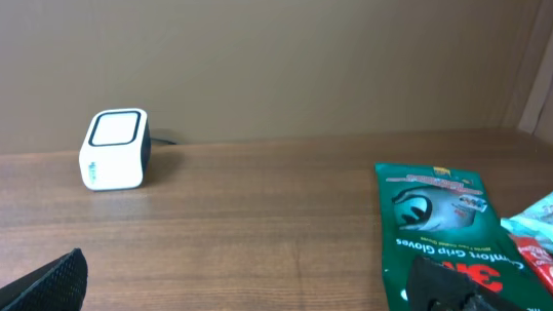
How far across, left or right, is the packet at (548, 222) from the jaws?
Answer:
Roughly 31 cm right for the packet at (548, 222).
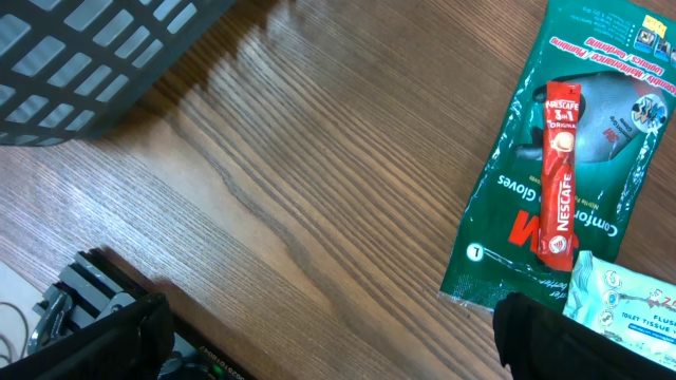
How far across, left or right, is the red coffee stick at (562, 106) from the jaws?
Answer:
Roughly 19 cm right for the red coffee stick at (562, 106).
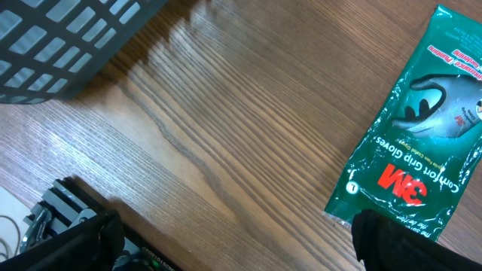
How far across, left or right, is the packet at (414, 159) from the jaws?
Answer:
Roughly 20 cm right for the packet at (414, 159).
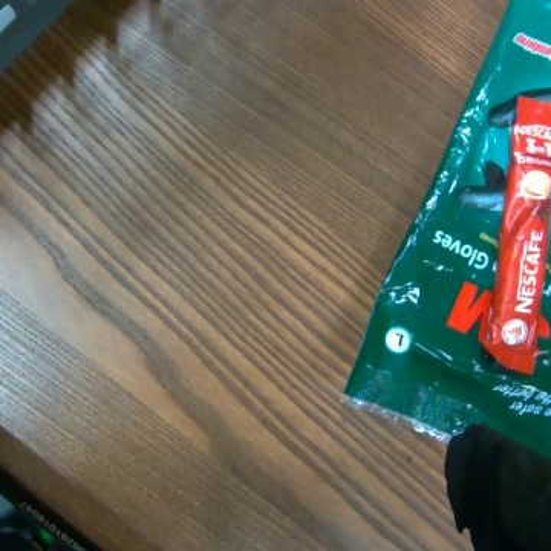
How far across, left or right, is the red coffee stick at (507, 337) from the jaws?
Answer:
Roughly 16 cm right for the red coffee stick at (507, 337).
